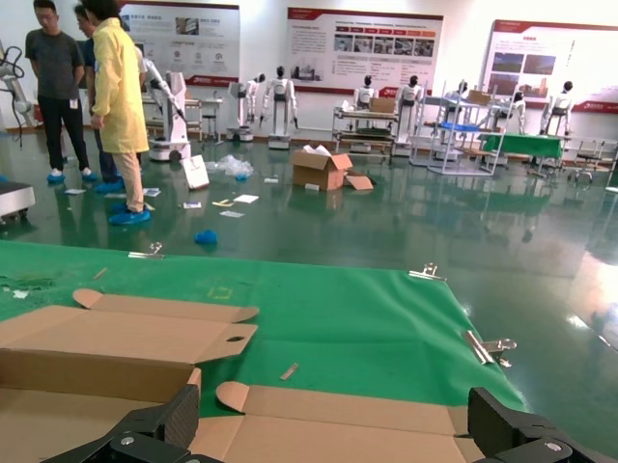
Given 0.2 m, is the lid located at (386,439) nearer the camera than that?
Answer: No
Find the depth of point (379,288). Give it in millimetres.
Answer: 726 mm
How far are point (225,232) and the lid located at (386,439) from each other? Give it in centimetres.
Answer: 257.4 cm
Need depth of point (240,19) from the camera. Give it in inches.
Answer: 228.5 in
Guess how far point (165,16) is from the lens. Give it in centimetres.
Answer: 569.8 cm
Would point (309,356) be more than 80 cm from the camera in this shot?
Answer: No
